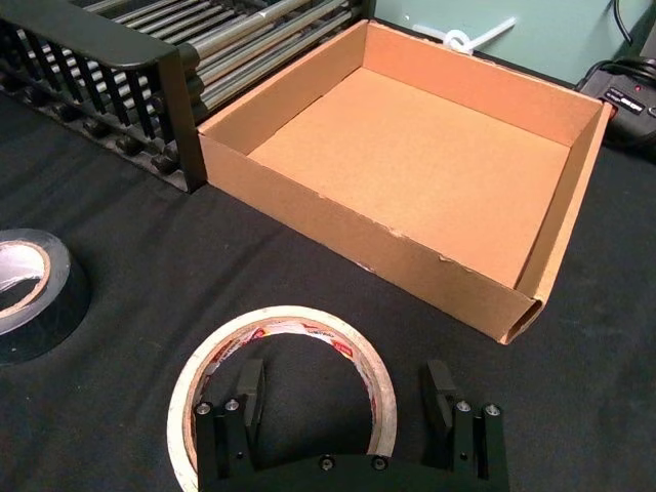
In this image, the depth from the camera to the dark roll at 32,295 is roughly seventeen centimetres.
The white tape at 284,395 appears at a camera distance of eighteen centimetres.
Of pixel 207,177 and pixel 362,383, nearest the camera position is pixel 362,383.
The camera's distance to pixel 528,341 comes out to twenty centimetres.
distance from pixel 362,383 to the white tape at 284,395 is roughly four centimetres
